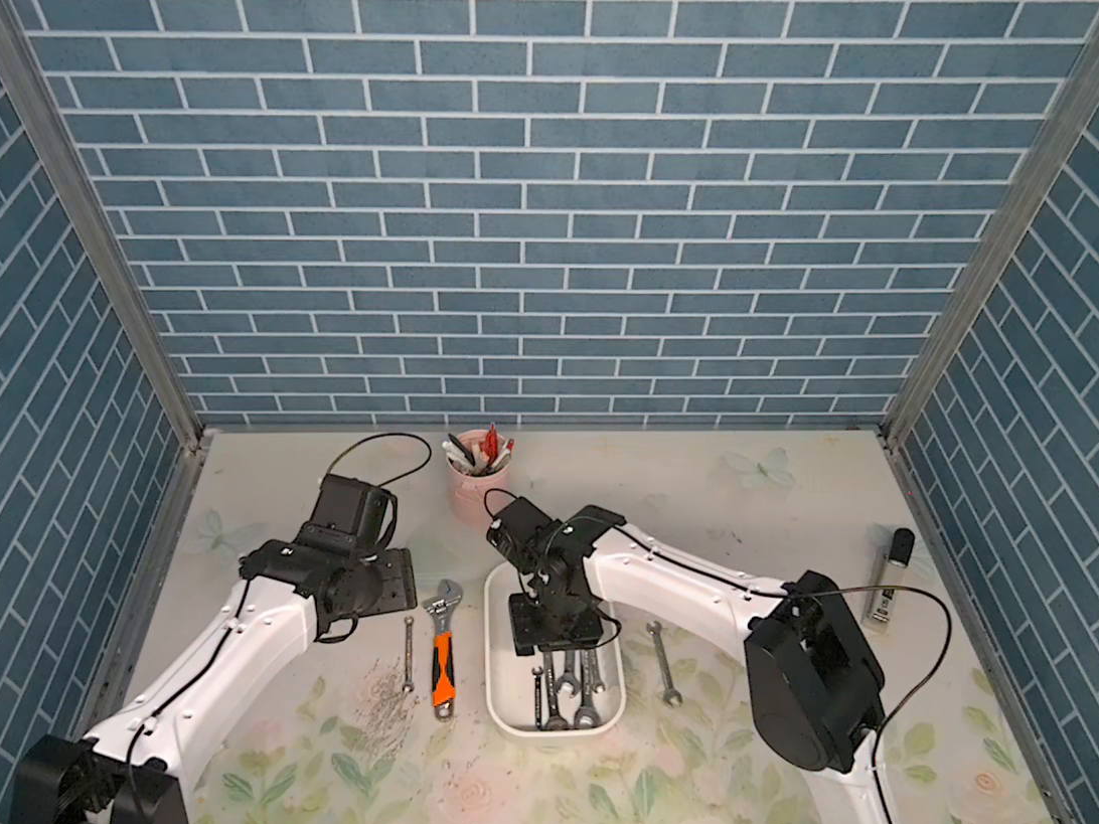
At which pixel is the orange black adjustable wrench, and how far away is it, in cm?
(449, 595), 101.7 cm
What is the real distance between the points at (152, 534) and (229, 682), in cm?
75.9
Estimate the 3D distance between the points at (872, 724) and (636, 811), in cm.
35.3
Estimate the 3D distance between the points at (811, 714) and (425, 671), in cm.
53.6
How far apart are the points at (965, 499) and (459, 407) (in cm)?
79.0
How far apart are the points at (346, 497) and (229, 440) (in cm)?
65.9
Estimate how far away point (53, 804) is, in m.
0.418
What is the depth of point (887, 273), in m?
1.046
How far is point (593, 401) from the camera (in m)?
1.229
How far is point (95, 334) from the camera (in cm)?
100.6
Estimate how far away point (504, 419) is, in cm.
125.6
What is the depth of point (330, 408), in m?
1.246
